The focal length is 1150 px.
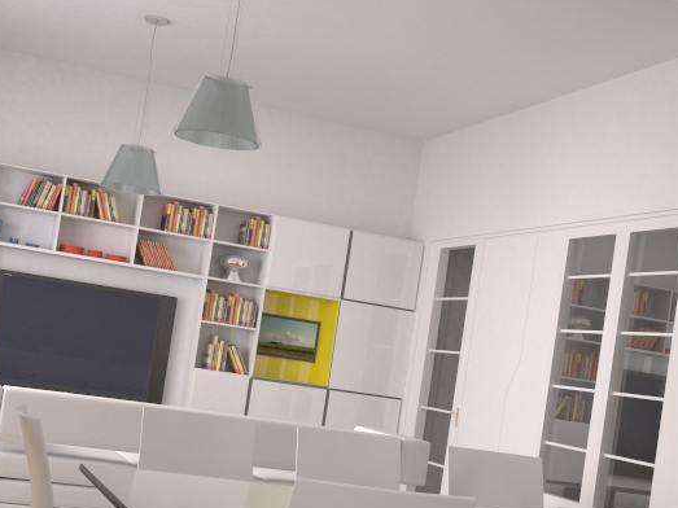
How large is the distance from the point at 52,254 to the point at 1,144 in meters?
1.06

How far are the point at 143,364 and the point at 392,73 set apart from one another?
339cm

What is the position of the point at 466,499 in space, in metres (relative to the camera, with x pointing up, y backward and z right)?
(-0.60, -2.78, 0.31)

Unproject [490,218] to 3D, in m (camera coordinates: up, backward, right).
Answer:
(0.29, -9.67, 1.26)

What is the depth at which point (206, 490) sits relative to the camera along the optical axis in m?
3.81

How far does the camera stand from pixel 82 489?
5.94 metres

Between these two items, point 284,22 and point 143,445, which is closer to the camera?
point 143,445

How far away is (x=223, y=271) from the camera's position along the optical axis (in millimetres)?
10469

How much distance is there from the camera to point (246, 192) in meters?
10.7

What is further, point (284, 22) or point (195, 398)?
point (195, 398)

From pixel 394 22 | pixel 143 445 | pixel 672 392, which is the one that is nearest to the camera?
pixel 143 445

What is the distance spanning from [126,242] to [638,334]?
4.71m

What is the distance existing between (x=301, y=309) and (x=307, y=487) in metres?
8.06

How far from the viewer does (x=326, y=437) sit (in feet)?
15.9

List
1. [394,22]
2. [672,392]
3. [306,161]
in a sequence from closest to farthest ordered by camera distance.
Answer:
[672,392]
[394,22]
[306,161]

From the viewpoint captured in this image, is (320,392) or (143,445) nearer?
(143,445)

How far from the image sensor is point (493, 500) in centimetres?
504

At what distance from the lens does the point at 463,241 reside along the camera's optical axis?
10059 mm

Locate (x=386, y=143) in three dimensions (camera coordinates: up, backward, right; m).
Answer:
(1.06, -11.17, 0.46)

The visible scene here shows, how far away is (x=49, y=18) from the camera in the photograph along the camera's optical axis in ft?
28.8

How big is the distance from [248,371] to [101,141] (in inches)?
95.5

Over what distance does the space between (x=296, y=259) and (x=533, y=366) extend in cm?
269

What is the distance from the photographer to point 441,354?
34.8ft
